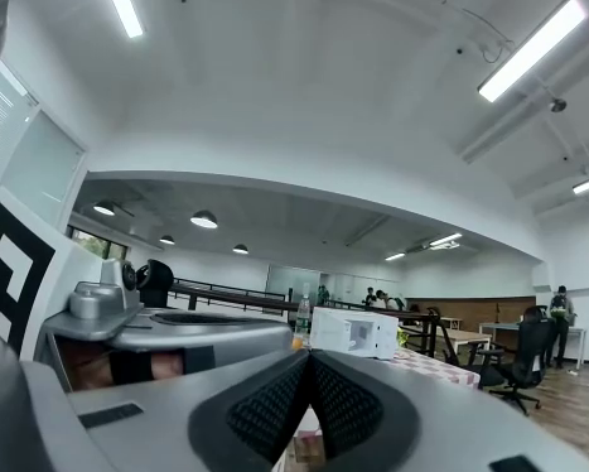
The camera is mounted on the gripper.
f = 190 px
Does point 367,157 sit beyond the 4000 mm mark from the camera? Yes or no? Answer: no
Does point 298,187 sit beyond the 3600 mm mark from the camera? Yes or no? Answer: no
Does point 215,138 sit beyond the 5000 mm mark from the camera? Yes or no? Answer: no
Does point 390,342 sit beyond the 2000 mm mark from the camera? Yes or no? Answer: no
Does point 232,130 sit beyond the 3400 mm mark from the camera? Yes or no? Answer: no
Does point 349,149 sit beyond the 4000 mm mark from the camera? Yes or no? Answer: no
